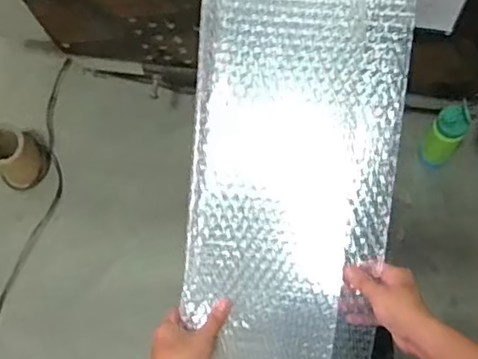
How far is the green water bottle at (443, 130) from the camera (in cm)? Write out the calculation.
Opposite edges: (463, 101), (428, 166)
Real size ≈ 16.3 cm
Apparent size = √((463 − 428)² + (166 − 101)²) = 74 px
Focal length ≈ 580 px
Distance from the camera = focal length × real size ÷ apparent size = 580 × 16.3 ÷ 74 = 127.8 cm
